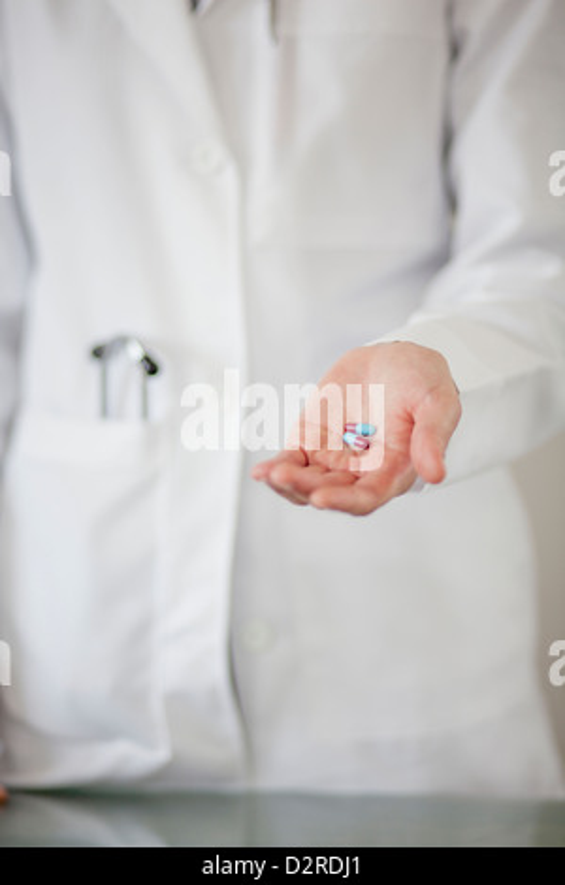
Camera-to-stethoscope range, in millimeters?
1099

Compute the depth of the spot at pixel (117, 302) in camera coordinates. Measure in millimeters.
1102

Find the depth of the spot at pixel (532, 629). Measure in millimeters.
1142

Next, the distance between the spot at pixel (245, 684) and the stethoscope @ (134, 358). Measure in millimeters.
288

